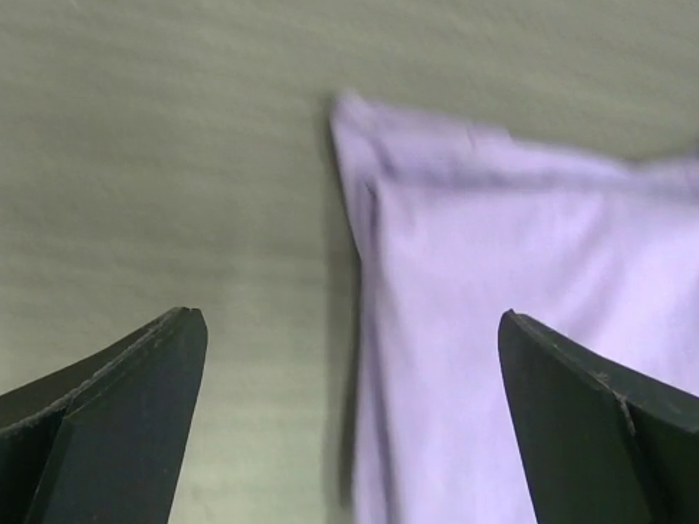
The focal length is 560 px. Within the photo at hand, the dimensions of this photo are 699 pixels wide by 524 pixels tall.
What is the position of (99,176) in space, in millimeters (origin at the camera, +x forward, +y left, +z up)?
(234, 104, 36)

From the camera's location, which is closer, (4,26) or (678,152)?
(4,26)

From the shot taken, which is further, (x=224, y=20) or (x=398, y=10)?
(x=398, y=10)

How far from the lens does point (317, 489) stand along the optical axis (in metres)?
0.261

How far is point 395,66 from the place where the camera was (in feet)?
0.908

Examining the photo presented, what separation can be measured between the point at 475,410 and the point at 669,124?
21.8cm

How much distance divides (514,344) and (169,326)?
0.080 metres

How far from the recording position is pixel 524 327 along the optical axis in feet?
0.416

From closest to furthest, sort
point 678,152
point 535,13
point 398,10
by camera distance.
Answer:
point 398,10 → point 535,13 → point 678,152

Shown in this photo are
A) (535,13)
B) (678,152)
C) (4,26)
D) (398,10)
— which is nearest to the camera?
(4,26)

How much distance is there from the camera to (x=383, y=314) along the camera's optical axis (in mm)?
249

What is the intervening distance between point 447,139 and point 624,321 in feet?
0.435

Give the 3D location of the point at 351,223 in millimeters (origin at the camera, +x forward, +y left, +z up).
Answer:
(268, -1, 18)

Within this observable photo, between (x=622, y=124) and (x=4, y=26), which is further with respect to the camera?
(x=622, y=124)

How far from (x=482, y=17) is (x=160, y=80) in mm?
169

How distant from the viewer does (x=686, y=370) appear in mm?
297

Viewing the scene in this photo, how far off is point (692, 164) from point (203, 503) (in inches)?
12.90

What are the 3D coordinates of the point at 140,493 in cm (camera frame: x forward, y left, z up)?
(10.5, 3.9, -4.3)

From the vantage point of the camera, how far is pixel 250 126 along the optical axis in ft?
0.833

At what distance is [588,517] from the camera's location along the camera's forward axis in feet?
0.300

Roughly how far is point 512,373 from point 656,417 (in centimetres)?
6.0

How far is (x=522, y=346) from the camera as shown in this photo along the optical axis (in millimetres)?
127

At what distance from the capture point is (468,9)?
0.290 meters
